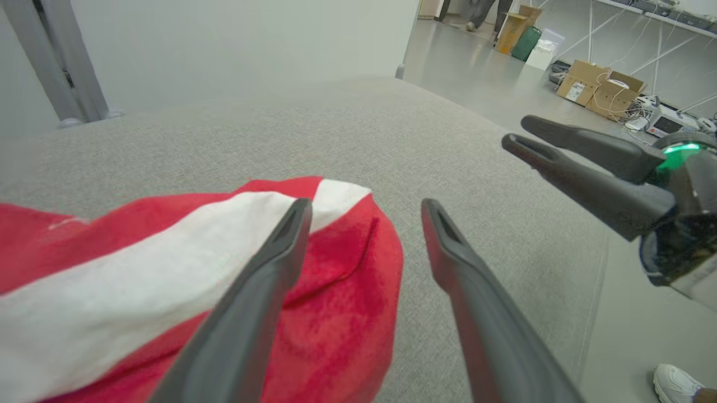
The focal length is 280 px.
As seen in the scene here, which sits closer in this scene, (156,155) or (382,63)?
(156,155)

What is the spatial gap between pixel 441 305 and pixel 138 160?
27.4 centimetres

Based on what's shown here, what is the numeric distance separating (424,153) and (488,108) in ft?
5.394

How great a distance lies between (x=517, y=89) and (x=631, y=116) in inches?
31.23

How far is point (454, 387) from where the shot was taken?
161mm

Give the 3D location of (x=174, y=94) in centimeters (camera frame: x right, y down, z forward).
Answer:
(-39.6, -20.8, 57.0)

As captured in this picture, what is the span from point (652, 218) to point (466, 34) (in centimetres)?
412.8

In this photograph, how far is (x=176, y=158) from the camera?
23.9cm

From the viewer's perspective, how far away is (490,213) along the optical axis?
0.283m

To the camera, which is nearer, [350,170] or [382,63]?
[350,170]

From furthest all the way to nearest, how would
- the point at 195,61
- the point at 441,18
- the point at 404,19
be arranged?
the point at 441,18
the point at 404,19
the point at 195,61

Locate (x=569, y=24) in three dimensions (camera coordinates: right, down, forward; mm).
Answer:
(2134, -1713, 2679)

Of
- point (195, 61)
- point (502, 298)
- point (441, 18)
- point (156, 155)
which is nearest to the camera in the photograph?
point (502, 298)

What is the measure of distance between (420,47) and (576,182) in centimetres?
283.0

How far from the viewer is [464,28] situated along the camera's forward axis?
3.709 meters

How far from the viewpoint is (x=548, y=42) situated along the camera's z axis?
8.924ft

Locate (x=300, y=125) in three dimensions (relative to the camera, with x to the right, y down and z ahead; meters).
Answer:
(-0.071, -0.081, 0.326)

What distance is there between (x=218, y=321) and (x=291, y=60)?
78.5cm

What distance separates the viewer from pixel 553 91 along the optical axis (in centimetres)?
226.9

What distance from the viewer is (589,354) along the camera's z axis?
20.3 centimetres

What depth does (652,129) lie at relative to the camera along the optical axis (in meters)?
1.789

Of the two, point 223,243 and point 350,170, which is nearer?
point 223,243

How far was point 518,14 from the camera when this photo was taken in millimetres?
2841
